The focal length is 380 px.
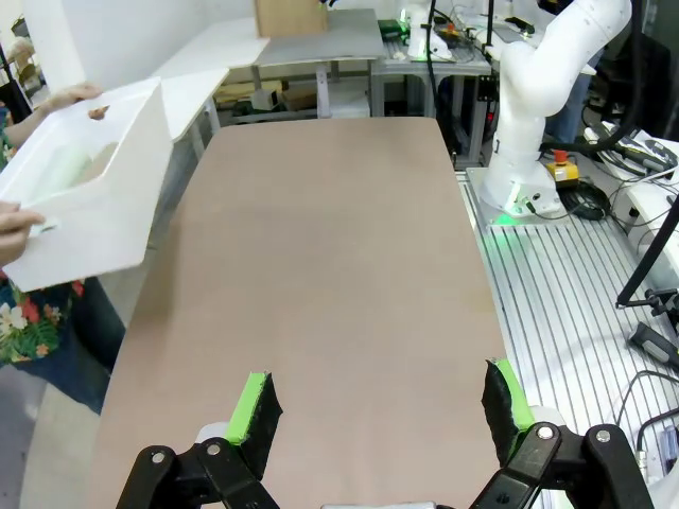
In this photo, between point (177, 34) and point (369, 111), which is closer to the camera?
point (369, 111)

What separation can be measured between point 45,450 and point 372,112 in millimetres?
2353

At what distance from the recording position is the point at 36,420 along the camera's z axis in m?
1.311

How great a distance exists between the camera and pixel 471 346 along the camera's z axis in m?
0.526

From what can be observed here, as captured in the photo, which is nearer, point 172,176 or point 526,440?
point 526,440

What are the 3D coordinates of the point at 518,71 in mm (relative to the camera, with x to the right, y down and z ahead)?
(353, -384, 654)

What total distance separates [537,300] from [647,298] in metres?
0.246

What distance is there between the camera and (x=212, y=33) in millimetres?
2355

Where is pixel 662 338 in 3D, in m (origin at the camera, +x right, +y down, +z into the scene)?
(0.616, 0.148, 0.547)

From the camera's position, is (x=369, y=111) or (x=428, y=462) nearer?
(x=428, y=462)

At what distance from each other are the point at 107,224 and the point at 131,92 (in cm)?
32.9

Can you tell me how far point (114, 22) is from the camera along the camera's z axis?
5.152ft

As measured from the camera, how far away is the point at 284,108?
235.8 centimetres

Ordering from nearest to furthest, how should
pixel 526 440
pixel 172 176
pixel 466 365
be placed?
pixel 526 440
pixel 466 365
pixel 172 176

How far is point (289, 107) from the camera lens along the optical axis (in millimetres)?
2332

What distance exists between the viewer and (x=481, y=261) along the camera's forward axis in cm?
63.1

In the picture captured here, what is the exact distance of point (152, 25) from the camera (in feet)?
6.354

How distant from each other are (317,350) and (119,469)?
1.123ft

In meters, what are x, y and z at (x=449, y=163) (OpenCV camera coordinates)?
(0.238, -0.221, 0.825)

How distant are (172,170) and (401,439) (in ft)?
8.239

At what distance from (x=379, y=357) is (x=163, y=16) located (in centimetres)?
268.9

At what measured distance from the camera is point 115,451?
17.07 inches

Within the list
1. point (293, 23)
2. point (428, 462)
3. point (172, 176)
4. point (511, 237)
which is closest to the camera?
point (428, 462)
